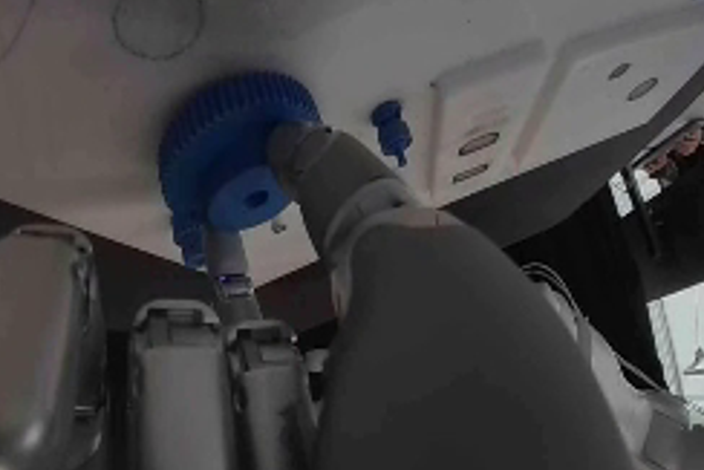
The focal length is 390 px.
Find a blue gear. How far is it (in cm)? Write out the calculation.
Position in the image: (212, 157)
Edge pixels: (168, 200), (313, 100)
Apparent size = √((313 − 168)² + (200 − 100)²) = 176 px
Physical size ≈ 6.1 cm
Depth = focal length × physical size / apparent size = 390 × 6.1 / 176 = 13.5 cm
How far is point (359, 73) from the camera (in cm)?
13.1
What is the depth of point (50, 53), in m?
0.076
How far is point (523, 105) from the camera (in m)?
0.171
